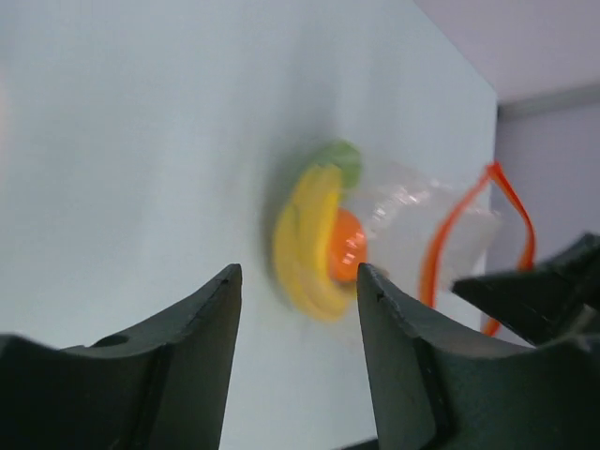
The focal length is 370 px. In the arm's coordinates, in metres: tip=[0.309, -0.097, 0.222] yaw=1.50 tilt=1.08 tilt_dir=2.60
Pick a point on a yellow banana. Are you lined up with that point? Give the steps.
Yellow banana: pixel (309, 239)
Spot straight below the gripper: (137, 249)
Error right in the image ≈ 0.140 m
Error up in the image ≈ 0.006 m
Image right, in the arm's axes = (cos(yaw), sin(yaw)) = (cos(1.50), sin(1.50)) = (0.071, 0.997)
Image up, in the arm's axes = (-sin(yaw), cos(yaw)) = (-0.997, 0.071)
Move = error right * image right + error up * image up = 0.140 * (0.071, 0.997) + 0.006 * (-0.997, 0.071) = (0.004, 0.140) m
New position = tip + move = (0.309, -0.097) + (0.004, 0.140) = (0.313, 0.043) m
Length of the move = sqrt(0.004^2 + 0.140^2) = 0.140 m
Lined up (within 0.02 m)? 0.140 >= 0.02, so no
